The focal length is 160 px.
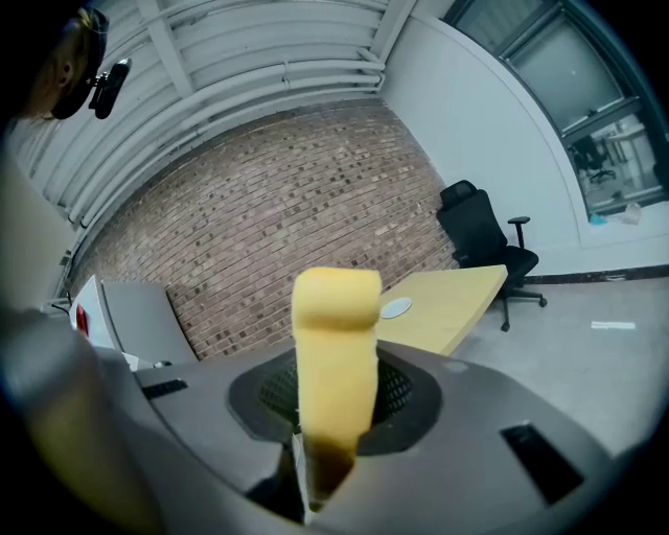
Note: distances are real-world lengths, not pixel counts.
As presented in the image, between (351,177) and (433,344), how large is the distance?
1274 millimetres

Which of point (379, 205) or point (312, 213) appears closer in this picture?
point (312, 213)

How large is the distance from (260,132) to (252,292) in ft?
4.573

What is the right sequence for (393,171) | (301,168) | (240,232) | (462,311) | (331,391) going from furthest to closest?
(393,171), (301,168), (240,232), (462,311), (331,391)

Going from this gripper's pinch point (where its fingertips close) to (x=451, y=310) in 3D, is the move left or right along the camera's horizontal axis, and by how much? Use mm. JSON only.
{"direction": "right", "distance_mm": 383}

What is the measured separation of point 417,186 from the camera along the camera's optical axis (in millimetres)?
1348

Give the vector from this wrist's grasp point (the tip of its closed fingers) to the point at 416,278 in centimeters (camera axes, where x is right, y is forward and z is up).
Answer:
(49.0, 80.2, -3.8)

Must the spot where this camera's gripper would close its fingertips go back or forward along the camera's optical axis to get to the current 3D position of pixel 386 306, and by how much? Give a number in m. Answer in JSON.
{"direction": "forward", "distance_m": 0.650}

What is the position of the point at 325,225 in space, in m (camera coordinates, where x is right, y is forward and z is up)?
(-0.088, 1.138, 0.283)

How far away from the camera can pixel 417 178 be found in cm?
135.9

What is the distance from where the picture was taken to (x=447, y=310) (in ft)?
1.509

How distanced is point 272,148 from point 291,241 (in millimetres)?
848

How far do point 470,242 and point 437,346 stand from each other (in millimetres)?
1335

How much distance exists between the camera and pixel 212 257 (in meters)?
0.967

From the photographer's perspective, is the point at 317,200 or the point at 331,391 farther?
the point at 317,200

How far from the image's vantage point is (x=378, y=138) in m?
1.319

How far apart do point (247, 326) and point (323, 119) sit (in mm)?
1932

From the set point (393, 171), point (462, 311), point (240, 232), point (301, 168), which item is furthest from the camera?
point (393, 171)

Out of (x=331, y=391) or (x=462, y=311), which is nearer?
(x=331, y=391)

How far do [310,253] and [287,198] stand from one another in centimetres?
45.6

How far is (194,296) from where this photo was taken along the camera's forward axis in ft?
3.013

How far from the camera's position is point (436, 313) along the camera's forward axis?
0.484 meters

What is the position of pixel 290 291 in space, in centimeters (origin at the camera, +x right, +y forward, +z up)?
(-32.7, 105.4, -18.8)

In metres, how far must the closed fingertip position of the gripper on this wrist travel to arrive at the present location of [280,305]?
1.031

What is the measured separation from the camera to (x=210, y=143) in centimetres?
100.5

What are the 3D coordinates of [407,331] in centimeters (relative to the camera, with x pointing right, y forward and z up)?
(23.7, 49.0, -23.2)

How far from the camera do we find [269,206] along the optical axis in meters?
1.071
